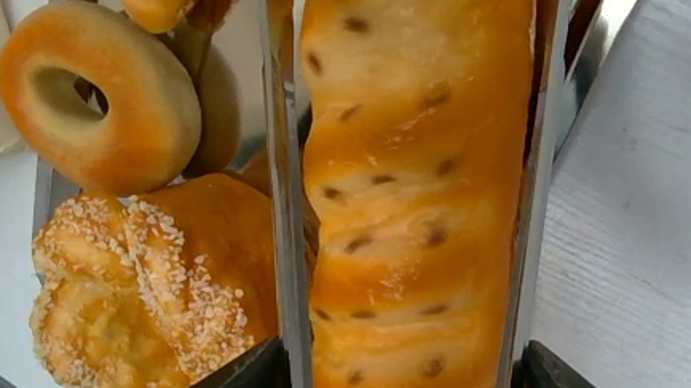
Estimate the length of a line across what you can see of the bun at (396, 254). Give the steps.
Actual size ≈ 7.3 cm
Edge pixels: (320, 251), (509, 259)
Apparent size = sqrt((509 - 320)^2 + (259 - 251)^2) = 189 px
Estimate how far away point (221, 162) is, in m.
0.311
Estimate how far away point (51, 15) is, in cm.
27.3
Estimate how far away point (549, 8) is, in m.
0.214
